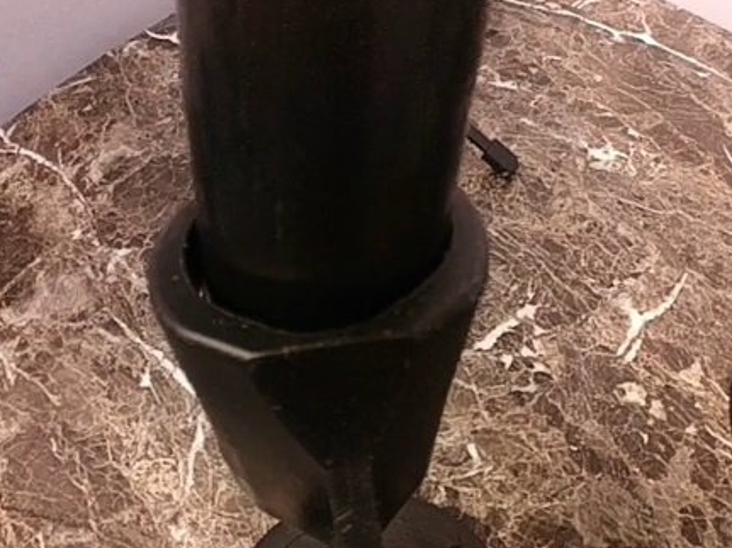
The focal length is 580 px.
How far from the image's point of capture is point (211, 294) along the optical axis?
69mm

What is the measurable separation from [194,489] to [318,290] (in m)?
0.218

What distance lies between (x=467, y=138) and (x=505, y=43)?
0.457 feet

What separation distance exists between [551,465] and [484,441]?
0.032 metres

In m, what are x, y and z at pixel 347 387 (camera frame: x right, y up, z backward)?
(-0.002, -0.013, -0.066)

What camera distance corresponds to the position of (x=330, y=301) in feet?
0.207

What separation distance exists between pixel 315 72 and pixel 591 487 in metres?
0.237

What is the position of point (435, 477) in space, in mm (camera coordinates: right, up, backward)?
(30, -88, -240)

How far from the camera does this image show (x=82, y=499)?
243 mm

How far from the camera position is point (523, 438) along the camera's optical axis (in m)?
0.247

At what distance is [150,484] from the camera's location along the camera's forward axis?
0.809ft

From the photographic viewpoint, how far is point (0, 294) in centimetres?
31.8

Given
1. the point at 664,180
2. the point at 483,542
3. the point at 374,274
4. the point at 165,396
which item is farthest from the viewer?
the point at 664,180

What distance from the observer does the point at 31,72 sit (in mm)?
450

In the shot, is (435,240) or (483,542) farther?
(483,542)

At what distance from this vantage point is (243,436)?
73mm

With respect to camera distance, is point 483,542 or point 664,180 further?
point 664,180

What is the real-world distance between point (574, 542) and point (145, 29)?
54.9 cm

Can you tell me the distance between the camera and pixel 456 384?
0.869ft

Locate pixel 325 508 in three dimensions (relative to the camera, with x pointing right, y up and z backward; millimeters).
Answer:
(-6, -33, -77)

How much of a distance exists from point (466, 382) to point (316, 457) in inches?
8.01

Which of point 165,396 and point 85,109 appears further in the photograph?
point 85,109

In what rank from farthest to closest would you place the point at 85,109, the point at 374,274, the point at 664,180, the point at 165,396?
1. the point at 85,109
2. the point at 664,180
3. the point at 165,396
4. the point at 374,274
